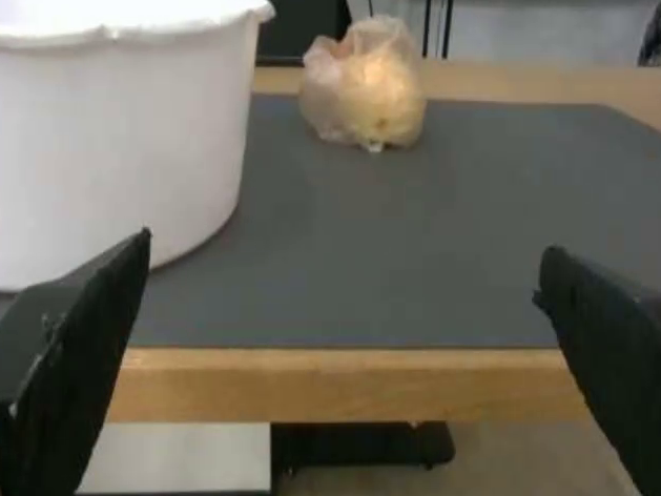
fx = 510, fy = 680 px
How much farther than the bowl seen at (33,114) is the surface at (645,55) from the camera? No need to be exact.
2074 millimeters
For the log: distance between the surface at (53,298) and the bowl seen at (33,114)? No need to be exact.
120 millimeters
Relative to the surface at (618,319), how far back does the surface at (392,360) sit? No need to be exact.
106 millimeters
From the camera's point of view, which is nearer: the surface at (53,298) or the surface at (387,355)?
The surface at (53,298)
Tell me the distance from the viewpoint to the surface at (136,341). No need to be exact.
209 millimeters
How far is the surface at (392,360) from the surface at (147,94)? No need to be exact.
127 millimeters
What's the range from the camera to the surface at (147,94)? No need to be exact.
199 millimeters
